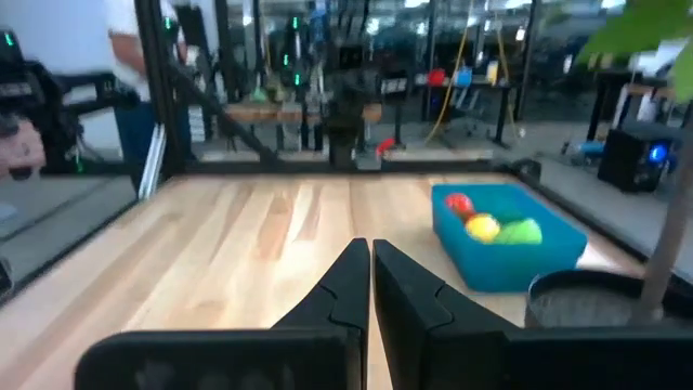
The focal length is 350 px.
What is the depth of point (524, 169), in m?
0.746
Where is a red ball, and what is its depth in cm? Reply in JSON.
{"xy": [458, 200], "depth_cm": 49.6}
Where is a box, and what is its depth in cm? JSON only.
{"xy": [499, 267], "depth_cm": 37.4}
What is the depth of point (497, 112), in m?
4.681
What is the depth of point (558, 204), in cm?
61.0
